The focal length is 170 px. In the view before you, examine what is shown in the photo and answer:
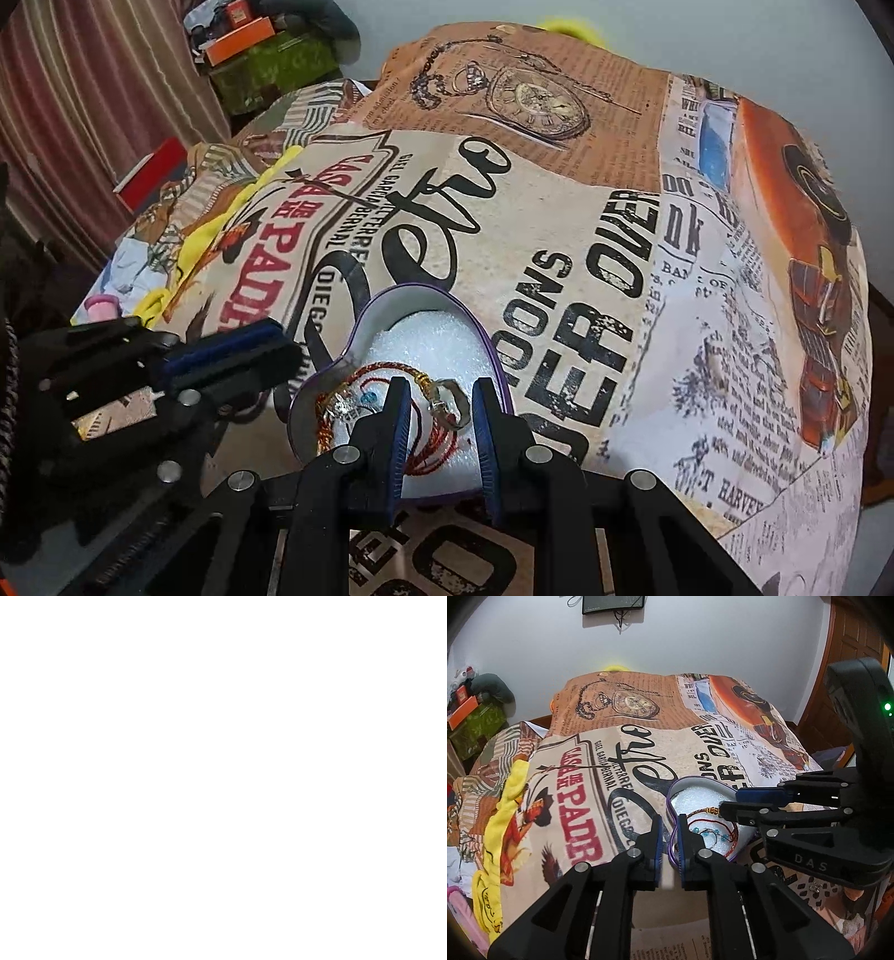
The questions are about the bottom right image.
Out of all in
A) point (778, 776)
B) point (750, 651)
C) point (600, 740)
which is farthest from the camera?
point (750, 651)

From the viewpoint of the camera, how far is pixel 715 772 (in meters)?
0.24

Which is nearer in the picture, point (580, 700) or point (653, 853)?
point (653, 853)

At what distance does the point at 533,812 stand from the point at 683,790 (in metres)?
0.19

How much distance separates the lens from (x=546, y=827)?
0.15 m

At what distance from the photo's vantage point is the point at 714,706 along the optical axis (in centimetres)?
53.8

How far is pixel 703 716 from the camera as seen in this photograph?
409mm

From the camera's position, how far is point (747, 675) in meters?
1.25

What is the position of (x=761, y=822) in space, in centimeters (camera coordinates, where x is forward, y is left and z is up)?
(10.1, -6.1, -3.0)

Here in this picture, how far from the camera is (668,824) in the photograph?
0.589 feet

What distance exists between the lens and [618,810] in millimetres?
185

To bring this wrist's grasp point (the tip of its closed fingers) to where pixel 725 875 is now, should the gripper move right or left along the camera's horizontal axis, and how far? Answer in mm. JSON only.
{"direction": "right", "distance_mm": 23}

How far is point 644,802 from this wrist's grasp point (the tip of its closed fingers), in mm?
72

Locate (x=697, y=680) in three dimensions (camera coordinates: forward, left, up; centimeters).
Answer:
(60.1, -10.4, 37.9)

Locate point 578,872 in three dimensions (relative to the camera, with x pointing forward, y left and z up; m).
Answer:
(0.061, 0.042, -0.044)

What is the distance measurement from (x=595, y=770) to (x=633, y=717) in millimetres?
195

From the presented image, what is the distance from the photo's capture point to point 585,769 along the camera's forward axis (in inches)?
8.82

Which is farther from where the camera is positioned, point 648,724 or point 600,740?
point 648,724

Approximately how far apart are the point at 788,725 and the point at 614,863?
2.41 meters

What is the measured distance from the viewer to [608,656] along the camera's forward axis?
0.93 meters

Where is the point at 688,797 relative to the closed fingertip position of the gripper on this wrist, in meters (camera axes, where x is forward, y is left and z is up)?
(0.056, -0.020, 0.012)

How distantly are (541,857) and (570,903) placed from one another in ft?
0.48

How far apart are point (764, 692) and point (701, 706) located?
4.498ft

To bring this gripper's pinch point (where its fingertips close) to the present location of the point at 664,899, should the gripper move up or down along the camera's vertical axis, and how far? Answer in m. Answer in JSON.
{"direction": "down", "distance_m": 0.082}

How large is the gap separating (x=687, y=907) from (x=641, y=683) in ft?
1.97

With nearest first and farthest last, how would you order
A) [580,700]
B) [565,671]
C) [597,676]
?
[580,700]
[597,676]
[565,671]

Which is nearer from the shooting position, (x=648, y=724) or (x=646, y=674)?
(x=648, y=724)
